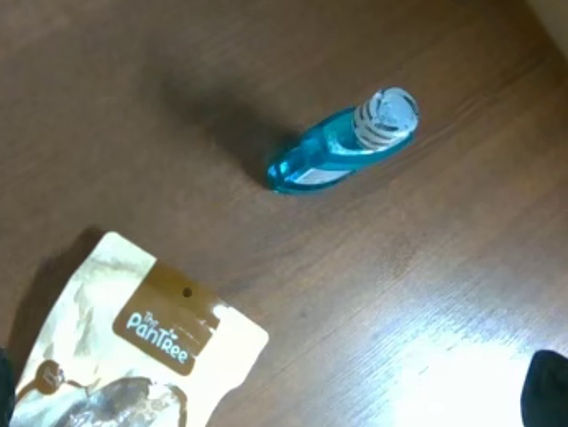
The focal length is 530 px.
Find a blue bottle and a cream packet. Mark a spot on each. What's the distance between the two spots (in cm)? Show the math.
Blue bottle: at (366, 132), depth ≈ 32.8 cm
Cream packet: at (148, 347), depth ≈ 38.8 cm
Difference across the image ≈ 21.1 cm
Depth difference = 38.8 - 32.8 = 6.0 cm
Distance = √(difference across the image² + depth difference²) = √(21.1² + 6.0²) = 21.9 cm
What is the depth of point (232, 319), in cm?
42.4
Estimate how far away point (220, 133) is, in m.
0.47
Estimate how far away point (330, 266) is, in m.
0.47
